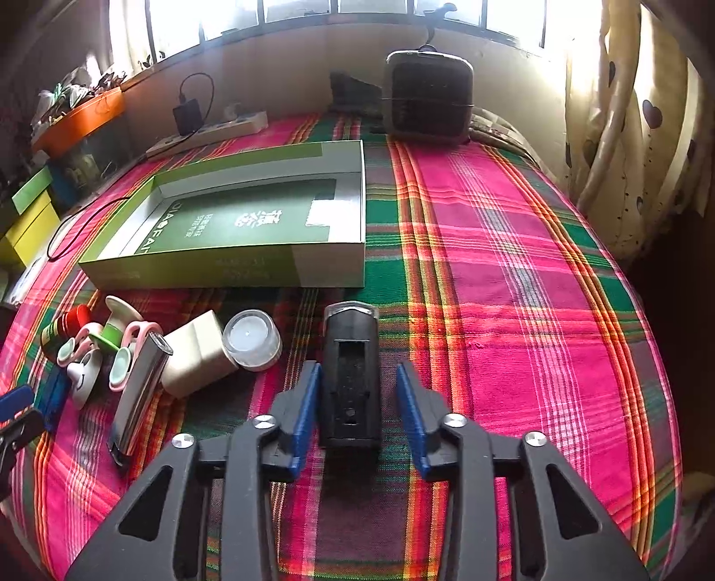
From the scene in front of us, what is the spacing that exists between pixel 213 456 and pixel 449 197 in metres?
0.249

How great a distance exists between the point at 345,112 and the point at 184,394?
1.680ft

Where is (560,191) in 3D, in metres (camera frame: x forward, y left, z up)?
(0.260, -0.263, 0.139)

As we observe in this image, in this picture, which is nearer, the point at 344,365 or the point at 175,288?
the point at 344,365

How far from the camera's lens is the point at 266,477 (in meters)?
0.061

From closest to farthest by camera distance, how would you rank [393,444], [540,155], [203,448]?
[203,448]
[393,444]
[540,155]

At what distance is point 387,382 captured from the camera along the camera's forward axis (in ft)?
0.416

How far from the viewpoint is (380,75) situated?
381 mm

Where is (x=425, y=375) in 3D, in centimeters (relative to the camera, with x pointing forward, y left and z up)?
(12.7, -3.4, -3.6)

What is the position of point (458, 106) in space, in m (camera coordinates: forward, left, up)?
(0.265, -0.129, 0.243)

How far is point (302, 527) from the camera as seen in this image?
0.275 feet

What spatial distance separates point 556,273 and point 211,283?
24.8 centimetres

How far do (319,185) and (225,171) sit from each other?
0.106m

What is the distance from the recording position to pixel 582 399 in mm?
109

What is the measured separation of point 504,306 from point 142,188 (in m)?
0.355

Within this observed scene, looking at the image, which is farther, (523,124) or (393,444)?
(523,124)

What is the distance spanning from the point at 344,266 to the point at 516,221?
16.9 cm

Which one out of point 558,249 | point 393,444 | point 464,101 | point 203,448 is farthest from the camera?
point 464,101

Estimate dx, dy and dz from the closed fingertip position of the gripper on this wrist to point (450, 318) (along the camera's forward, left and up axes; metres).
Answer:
(0.019, -0.052, 0.026)

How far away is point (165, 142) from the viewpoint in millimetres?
378

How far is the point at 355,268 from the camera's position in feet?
0.495

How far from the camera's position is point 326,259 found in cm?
14.5

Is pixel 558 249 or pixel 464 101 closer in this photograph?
pixel 558 249

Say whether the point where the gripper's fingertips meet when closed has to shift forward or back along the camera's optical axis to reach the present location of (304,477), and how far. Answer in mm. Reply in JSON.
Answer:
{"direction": "back", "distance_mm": 30}

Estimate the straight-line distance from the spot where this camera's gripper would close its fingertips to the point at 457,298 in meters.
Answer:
0.075

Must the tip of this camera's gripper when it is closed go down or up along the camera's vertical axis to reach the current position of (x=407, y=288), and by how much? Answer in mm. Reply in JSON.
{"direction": "up", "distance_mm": 44}

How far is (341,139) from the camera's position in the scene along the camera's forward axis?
1.097 feet
